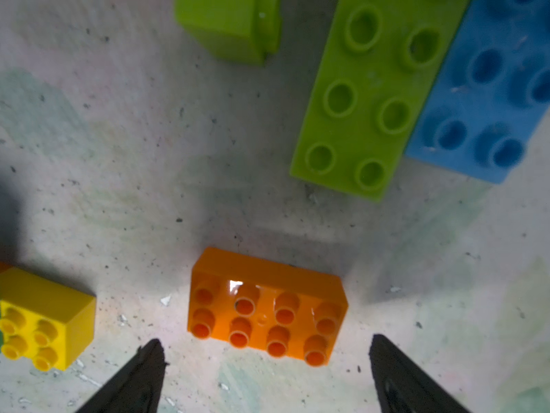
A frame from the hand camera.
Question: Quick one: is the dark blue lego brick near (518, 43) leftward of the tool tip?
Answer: No

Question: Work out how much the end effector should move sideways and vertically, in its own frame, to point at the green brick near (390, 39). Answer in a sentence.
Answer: To line the gripper up with the green brick near (390, 39) in its own frame, it should move 3.3 cm right and 9.9 cm up.

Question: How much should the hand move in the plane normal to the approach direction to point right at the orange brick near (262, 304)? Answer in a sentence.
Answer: Move 0.0 cm left and 1.5 cm up to align with the orange brick near (262, 304).

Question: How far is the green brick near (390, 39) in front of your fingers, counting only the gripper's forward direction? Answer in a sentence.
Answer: It's 1.2 cm.

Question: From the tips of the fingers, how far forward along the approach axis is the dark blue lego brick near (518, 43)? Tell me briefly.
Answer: 0.8 cm ahead.

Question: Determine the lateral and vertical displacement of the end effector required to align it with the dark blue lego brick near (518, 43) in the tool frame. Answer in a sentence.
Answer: The alignment correction needed for the dark blue lego brick near (518, 43) in the gripper's own frame is 6.4 cm right and 9.7 cm up.

